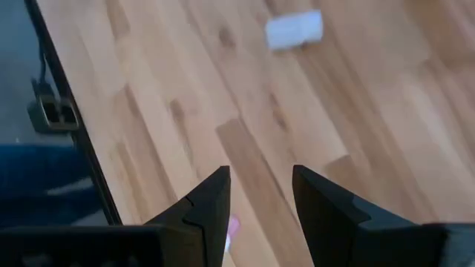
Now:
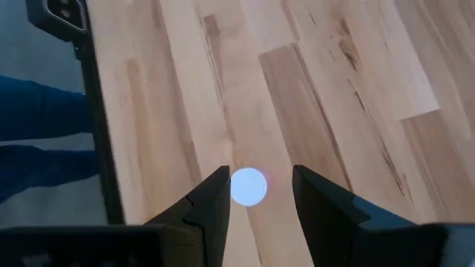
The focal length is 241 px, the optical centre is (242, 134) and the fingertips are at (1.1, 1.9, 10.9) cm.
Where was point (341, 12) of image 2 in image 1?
[271, 87]
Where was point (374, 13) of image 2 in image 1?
[293, 87]
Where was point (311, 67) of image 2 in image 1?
[254, 134]
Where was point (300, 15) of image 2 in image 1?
[240, 94]
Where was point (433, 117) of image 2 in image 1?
[345, 161]
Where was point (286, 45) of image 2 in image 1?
[234, 118]
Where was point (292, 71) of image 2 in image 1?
[242, 138]
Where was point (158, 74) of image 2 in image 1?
[142, 152]
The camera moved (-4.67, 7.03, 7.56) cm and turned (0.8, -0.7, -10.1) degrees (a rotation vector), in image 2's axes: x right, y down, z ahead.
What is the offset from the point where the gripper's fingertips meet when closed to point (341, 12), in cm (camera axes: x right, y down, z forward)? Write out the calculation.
In image 1: (271, 87)
Lens distortion: small
Corrected for the turn = (271, 87) rotated by (-0.8, 0.7, 10.1) degrees = (281, 96)
Parallax in y = 96 - 12 = 84 px
Pixels from centre = 96 - 134 = -38 px
Depth = (focal length * move down - pixels from centre * move ahead) / parallax = (241 * 7.03 - (-38) * 7.56) / 84 = (1694.23 - (-287.28)) / 84 = 1981.51 / 84 = 23.6 cm
Right of the camera ~ 9.8 cm
Down from the camera ~ -12.1 cm
From the fingertips = (right, down, depth) - fingertips = (9.8, -12.1, 23.6) - (1.1, 1.9, 10.9) = (8.7, -14.0, 12.7) cm
Is that point where the fingertips would close? no
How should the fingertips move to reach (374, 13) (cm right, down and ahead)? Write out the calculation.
In image 1: (293, 87)
Lens distortion: small
Corrected for the turn = (293, 87) rotated by (-0.8, 0.7, 10.1) degrees = (303, 100)
Parallax in y = 100 - 13 = 87 px
Pixels from centre = 100 - 134 = -34 px
Depth = (focal length * move down - pixels from centre * move ahead) / parallax = (241 * 7.03 - (-34) * 7.56) / 87 = (1694.23 - (-257.04)) / 87 = 1951.27 / 87 = 22.4 cm
Right of the camera = (x - centre x) * depth / focal length = (374 - 242) * 22.4 / 241 = 12.3 cm
Down from the camera = (y - centre y) * depth / focal length = (13 - 134) * 22.4 / 241 = -11.2 cm
From the fingertips = (right, down, depth) - fingertips = (12.3, -11.2, 22.4) - (1.1, 1.9, 10.9) = (11.2, -13.1, 11.5) cm
Is that point where the fingertips would close? no
